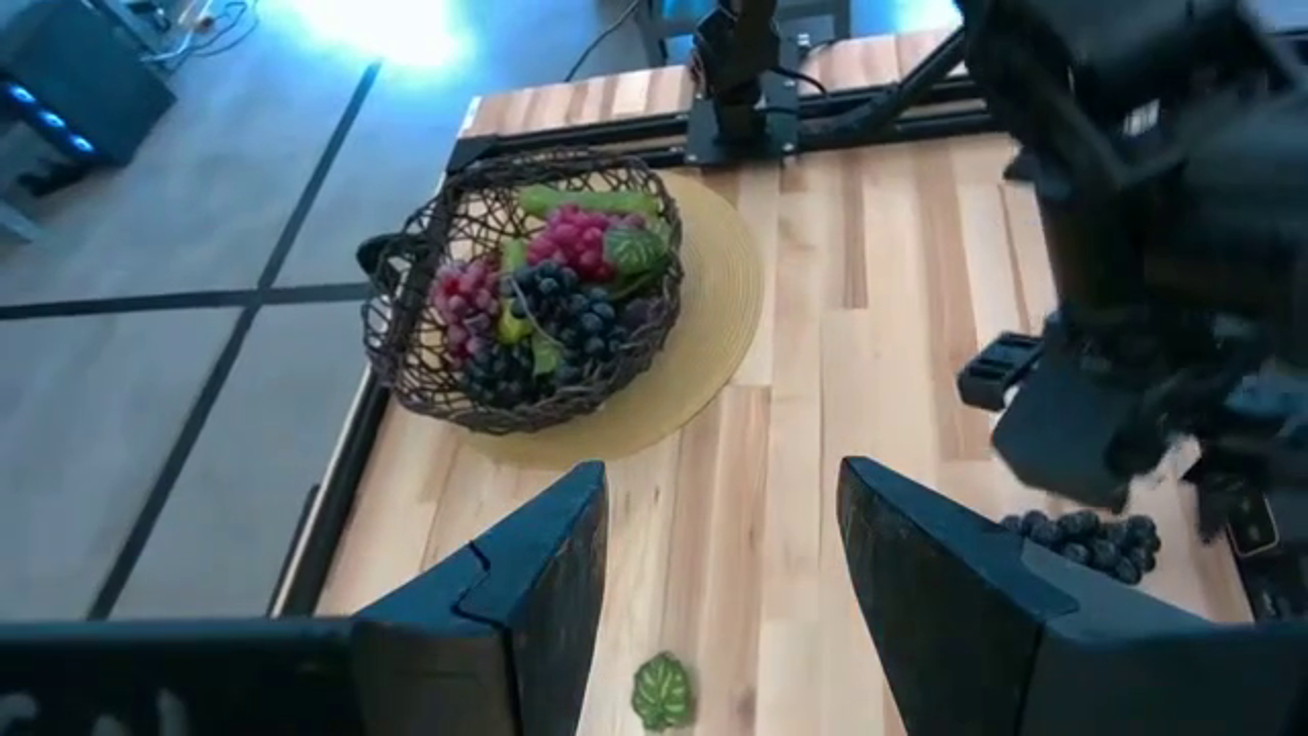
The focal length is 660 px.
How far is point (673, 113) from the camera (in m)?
0.809
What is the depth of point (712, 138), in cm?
75.3
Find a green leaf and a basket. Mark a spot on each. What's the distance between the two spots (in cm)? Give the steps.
Green leaf: at (634, 246), depth ~ 59.1 cm
Basket: at (464, 236), depth ~ 76.8 cm
Difference across the image ~ 20.9 cm
Depth difference = 76.8 - 59.1 = 17.7 cm
Distance = sqrt(difference across the image**2 + depth difference**2) = sqrt(20.9**2 + 17.7**2) = 27.4 cm
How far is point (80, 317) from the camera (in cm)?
236.7
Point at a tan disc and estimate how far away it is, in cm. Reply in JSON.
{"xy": [669, 391], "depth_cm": 62.3}
